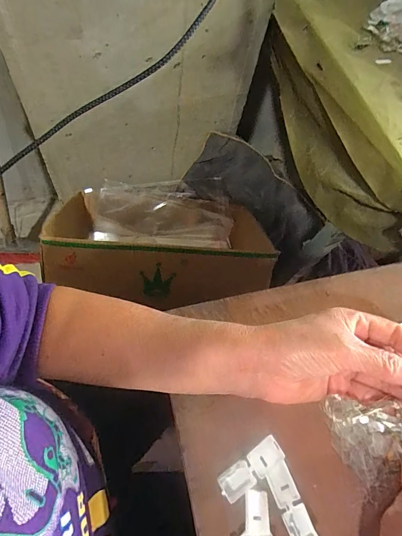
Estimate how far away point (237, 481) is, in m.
0.260
